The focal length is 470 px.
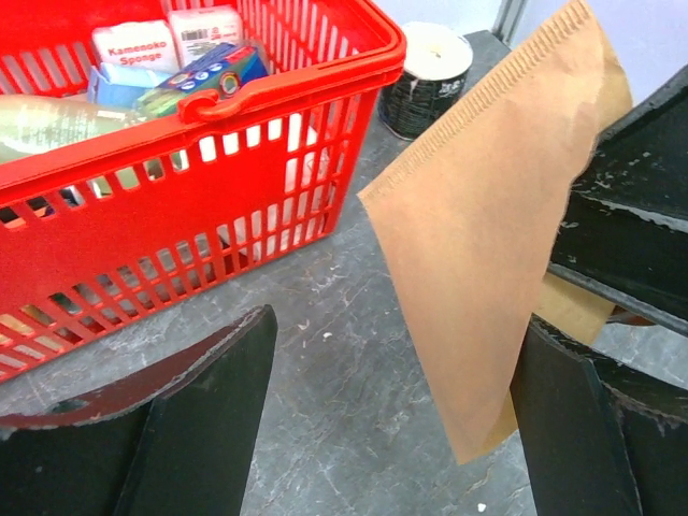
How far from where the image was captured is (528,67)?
0.424 feet

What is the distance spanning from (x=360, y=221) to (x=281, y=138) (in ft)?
0.708

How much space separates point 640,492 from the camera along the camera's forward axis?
0.207 ft

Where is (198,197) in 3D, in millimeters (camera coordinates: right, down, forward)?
(-101, -43, 338)

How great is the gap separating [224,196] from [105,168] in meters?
0.100

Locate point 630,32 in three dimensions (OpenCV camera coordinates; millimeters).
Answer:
(396, -313, 599)

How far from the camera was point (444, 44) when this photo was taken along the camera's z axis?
548mm

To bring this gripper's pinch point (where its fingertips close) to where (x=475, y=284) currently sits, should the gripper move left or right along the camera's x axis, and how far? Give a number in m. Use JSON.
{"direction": "right", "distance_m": 0.027}

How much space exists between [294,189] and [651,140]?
308 millimetres

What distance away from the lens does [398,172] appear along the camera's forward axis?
6.62 inches

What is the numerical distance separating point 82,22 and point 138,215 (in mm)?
280

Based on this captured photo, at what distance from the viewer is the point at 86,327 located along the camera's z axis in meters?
0.404

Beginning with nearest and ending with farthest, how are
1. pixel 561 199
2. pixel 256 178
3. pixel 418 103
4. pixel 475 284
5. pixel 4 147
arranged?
pixel 561 199
pixel 475 284
pixel 256 178
pixel 4 147
pixel 418 103

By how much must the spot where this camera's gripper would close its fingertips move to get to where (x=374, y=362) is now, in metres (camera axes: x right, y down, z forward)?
(0.015, 0.081, 0.294)

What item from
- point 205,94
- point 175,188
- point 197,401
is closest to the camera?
point 197,401

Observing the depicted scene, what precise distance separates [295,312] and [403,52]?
0.865 feet

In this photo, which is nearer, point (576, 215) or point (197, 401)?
point (197, 401)

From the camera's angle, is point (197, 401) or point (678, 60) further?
point (678, 60)

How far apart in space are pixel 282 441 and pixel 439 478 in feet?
0.453

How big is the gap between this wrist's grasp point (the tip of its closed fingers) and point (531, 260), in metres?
0.048

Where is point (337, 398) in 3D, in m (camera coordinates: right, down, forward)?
(-0.005, 0.127, 0.424)

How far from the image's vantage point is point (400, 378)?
0.435 m

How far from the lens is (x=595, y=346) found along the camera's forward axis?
46.1cm

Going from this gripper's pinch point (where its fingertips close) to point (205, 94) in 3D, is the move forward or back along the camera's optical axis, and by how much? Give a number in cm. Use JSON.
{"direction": "forward", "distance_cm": 11.6}

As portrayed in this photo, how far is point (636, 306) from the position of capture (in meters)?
0.111

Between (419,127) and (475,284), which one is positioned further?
(419,127)

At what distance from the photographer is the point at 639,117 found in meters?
0.108
